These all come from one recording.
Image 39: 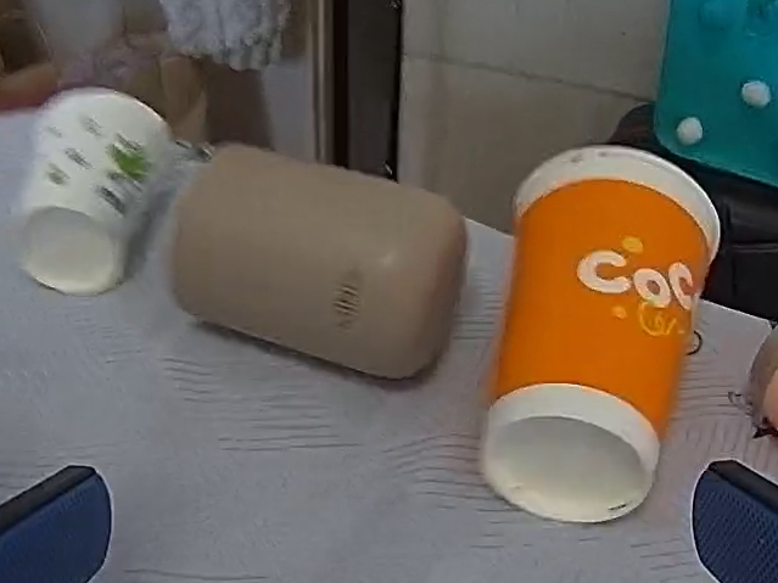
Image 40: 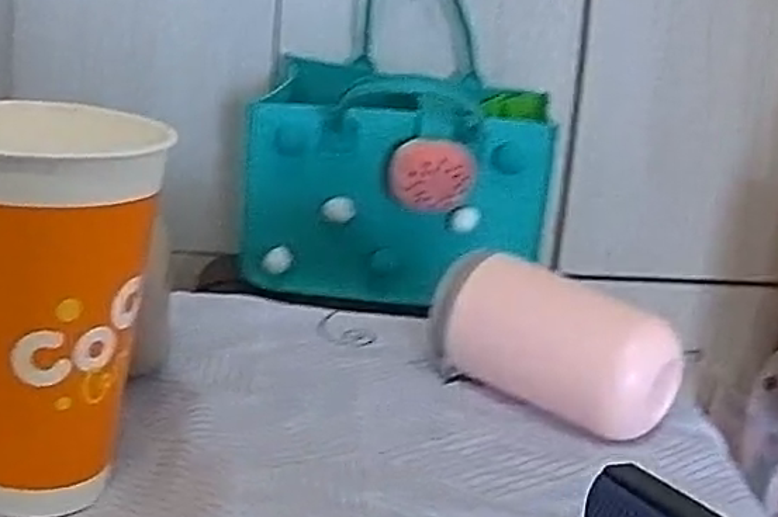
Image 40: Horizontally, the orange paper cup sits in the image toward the left.
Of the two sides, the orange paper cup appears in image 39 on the right.
